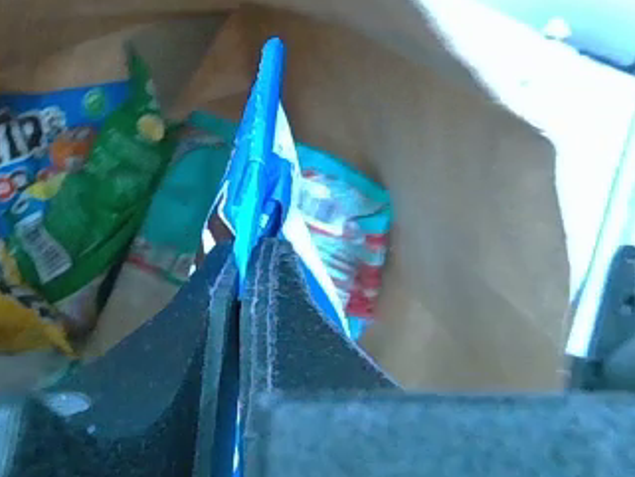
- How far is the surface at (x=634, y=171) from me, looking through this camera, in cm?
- about 55.1 cm
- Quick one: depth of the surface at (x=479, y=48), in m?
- about 0.582 m
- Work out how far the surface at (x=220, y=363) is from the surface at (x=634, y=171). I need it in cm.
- about 51.8 cm
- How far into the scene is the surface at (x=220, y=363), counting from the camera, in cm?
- about 9.3 cm
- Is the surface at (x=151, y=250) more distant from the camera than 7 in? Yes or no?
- yes
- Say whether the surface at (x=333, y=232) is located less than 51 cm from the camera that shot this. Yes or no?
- yes
